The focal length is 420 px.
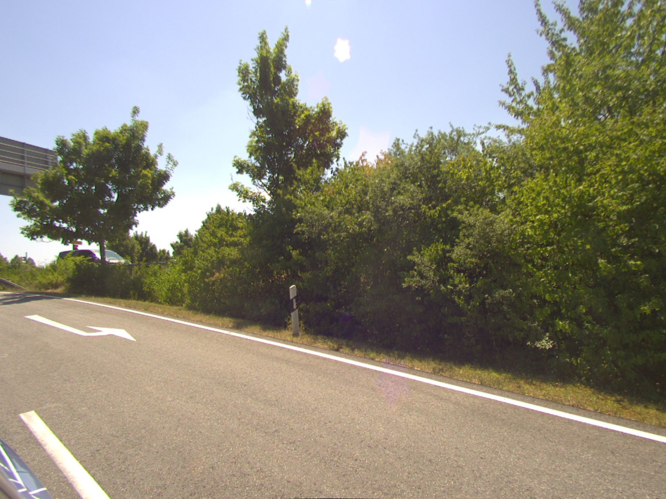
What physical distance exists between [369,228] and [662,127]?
166 inches

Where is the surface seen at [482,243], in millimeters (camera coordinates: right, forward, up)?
(2343, 6507, 95)

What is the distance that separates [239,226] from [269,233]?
244cm

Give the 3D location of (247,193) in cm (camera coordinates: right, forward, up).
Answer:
(-282, 1370, 178)

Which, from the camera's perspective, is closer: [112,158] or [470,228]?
[470,228]

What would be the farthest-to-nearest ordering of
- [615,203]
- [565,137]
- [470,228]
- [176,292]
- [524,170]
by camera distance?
[176,292] > [524,170] > [470,228] > [565,137] > [615,203]

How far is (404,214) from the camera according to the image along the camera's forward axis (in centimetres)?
751

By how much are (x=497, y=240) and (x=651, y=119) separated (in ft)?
8.05

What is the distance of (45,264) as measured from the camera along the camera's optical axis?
854 inches

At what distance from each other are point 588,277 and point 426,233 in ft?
8.66

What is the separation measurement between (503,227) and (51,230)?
61.2 ft

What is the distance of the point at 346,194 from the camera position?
27.1ft

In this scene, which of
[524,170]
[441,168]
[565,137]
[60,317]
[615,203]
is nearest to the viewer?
[615,203]

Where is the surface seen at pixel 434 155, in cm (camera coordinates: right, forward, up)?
(211, 861, 189)

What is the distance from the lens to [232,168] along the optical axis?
1287 cm

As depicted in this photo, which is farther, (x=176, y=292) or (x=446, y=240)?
(x=176, y=292)

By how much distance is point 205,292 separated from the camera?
44.2 feet

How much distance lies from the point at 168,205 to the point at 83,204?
12.1ft

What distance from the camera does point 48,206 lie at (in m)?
16.7

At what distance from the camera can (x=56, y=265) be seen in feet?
73.7

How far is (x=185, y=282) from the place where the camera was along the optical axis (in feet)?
41.3

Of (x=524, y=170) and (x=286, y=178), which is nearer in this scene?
(x=524, y=170)

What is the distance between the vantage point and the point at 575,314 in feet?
18.8
